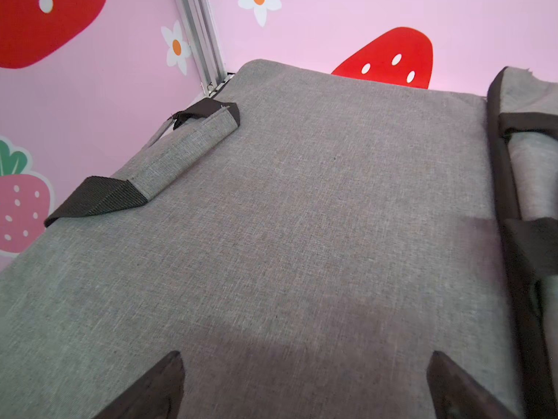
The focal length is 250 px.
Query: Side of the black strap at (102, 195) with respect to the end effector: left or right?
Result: Left, that's it.
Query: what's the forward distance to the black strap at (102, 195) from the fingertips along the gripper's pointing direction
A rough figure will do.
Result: Still 10 cm.
